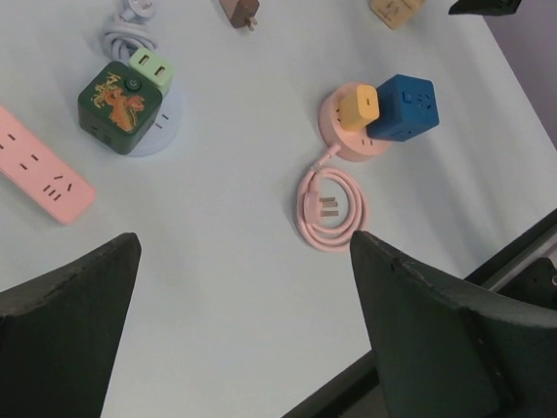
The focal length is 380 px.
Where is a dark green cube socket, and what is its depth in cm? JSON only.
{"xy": [119, 104], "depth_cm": 32.9}
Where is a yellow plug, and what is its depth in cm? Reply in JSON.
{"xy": [360, 104], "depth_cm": 44.1}
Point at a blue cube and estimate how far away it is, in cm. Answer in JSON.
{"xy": [407, 108], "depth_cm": 44.0}
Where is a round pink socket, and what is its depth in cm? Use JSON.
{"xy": [358, 147], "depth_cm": 48.1}
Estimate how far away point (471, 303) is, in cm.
7.8
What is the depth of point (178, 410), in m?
0.372
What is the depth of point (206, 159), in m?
0.440
